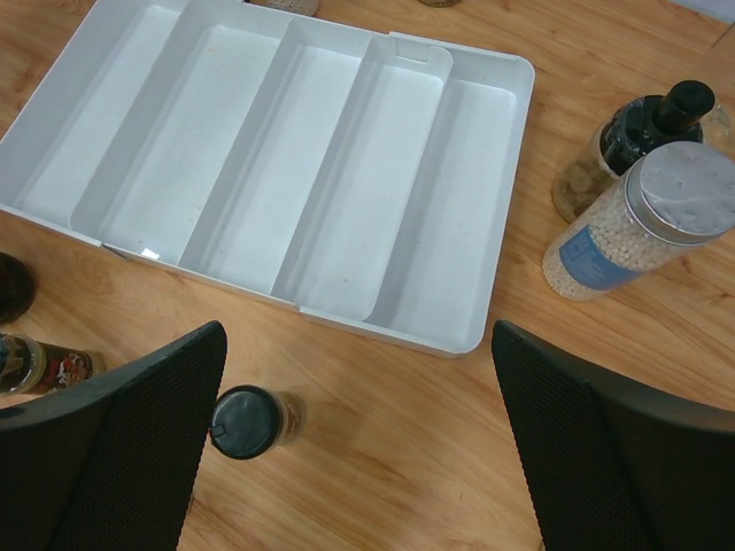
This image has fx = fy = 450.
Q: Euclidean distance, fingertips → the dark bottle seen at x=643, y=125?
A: ~0.257 metres
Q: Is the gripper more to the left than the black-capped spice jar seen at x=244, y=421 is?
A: No
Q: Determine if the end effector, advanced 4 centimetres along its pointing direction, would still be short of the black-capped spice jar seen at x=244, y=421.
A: No
